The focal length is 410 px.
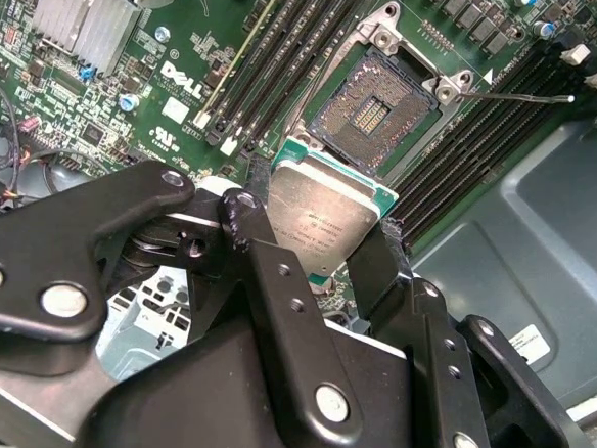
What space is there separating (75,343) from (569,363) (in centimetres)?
17.4

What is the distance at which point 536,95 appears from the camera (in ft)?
0.754

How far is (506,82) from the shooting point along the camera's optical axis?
22.7 centimetres

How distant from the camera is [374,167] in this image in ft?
0.828

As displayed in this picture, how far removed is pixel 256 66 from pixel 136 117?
0.266ft

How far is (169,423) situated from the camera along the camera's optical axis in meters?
0.055

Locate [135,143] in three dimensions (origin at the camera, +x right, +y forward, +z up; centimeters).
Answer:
(-10.4, 25.4, 5.1)

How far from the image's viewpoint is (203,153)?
0.256 meters

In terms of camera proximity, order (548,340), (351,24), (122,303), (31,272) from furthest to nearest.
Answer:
(122,303)
(351,24)
(548,340)
(31,272)

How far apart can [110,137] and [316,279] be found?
0.173 meters

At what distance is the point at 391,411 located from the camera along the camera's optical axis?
78mm

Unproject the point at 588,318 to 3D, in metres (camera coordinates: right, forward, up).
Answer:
(0.116, 0.162, -0.038)

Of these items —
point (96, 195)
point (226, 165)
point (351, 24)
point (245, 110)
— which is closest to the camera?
point (96, 195)

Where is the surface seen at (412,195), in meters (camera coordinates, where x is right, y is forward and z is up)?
(0.073, 0.261, 0.018)

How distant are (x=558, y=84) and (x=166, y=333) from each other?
26.0cm

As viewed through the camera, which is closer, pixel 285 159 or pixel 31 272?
pixel 31 272

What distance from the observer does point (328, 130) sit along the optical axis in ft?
0.795

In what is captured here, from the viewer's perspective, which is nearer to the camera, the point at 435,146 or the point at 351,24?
the point at 351,24

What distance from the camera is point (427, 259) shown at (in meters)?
0.276

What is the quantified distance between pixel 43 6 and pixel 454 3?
212mm

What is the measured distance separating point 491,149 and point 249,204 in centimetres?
18.9

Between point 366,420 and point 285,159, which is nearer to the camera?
point 366,420

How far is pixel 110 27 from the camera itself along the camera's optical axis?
0.212 m
